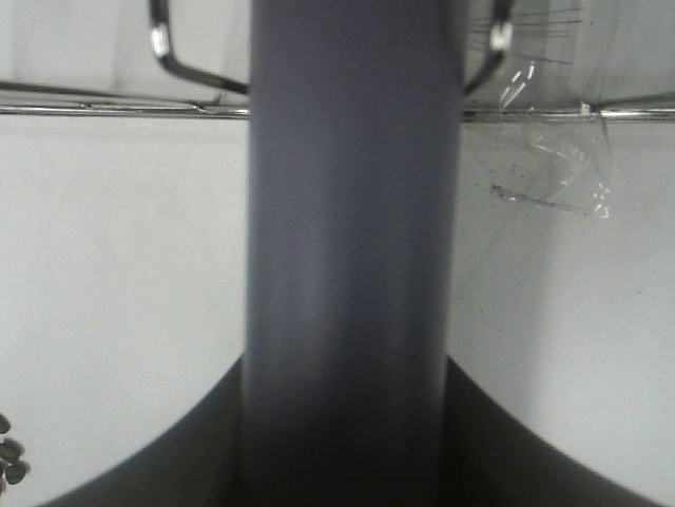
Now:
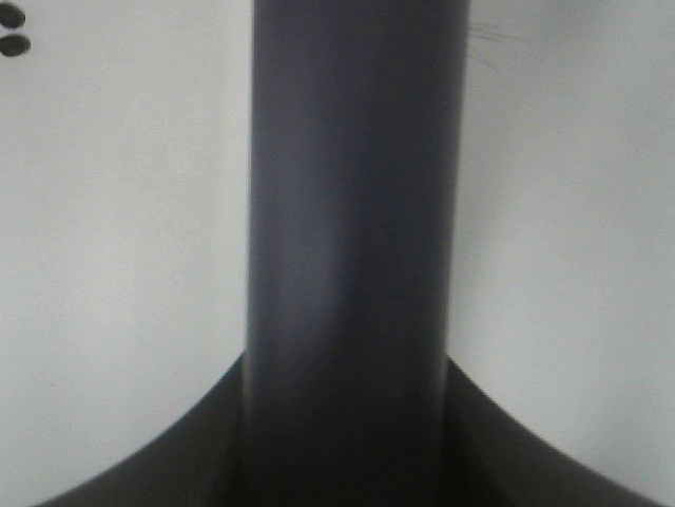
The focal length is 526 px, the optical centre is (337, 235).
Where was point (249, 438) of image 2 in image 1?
on the gripper
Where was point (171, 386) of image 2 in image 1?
out of view
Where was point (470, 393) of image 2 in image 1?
on the gripper
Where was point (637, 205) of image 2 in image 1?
out of view
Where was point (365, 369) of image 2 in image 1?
moved
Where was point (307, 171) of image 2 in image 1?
moved
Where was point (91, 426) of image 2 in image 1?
out of view
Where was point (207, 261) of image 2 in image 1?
out of view
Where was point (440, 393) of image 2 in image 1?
on the gripper
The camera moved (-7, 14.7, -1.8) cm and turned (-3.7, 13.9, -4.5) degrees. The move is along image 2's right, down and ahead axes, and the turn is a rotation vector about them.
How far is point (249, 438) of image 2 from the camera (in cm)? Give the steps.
Match in image 1: it moves with the camera, so can't triangulate
Depth ≈ 7.9 cm
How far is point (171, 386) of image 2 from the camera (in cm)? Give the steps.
Match in image 1: out of view, so can't triangulate
Depth ≈ 26.4 cm
